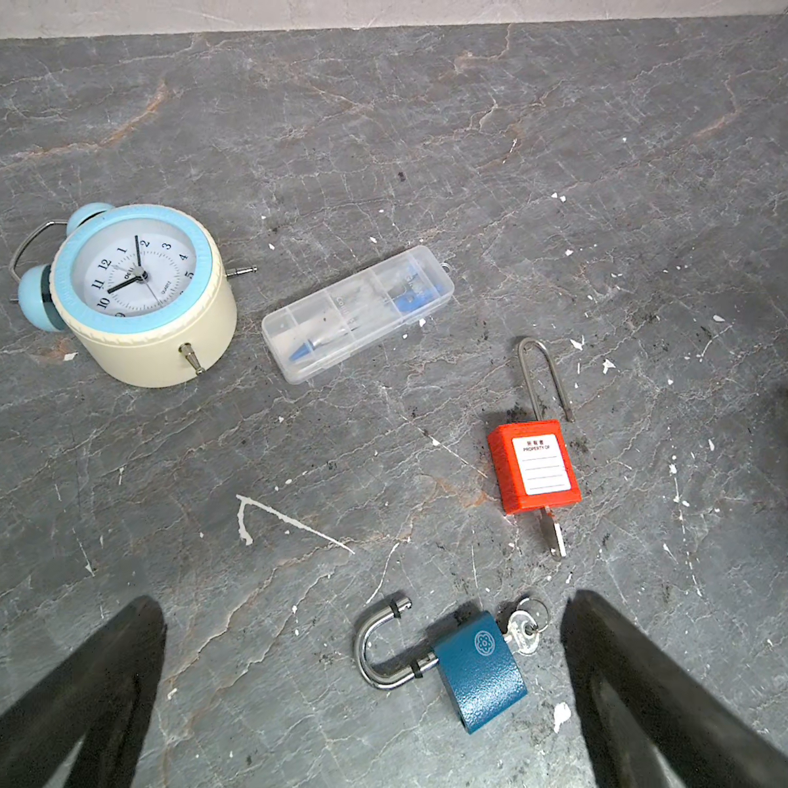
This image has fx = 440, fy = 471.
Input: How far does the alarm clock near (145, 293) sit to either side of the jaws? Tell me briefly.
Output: 4.3 in left, more or less.
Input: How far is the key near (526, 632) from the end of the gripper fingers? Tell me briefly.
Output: Roughly 7.0 in.
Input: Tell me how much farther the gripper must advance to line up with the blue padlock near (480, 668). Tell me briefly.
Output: That'd be 2.7 in.
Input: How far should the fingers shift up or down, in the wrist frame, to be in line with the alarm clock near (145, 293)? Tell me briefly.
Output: A correction of 0.8 in up.
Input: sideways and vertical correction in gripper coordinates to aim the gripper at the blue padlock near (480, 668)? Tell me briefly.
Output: You'd move 2.2 in right and 5.0 in down.
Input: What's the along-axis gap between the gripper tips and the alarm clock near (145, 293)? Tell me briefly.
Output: Roughly 6.1 in.
